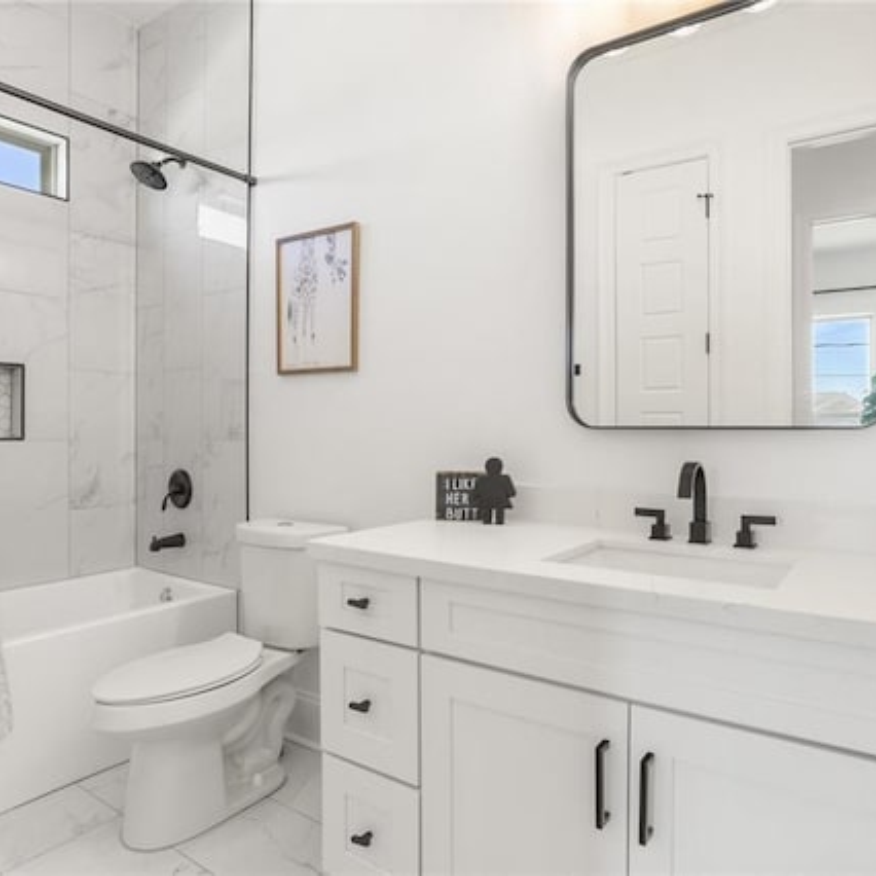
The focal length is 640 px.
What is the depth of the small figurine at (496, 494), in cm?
168.7
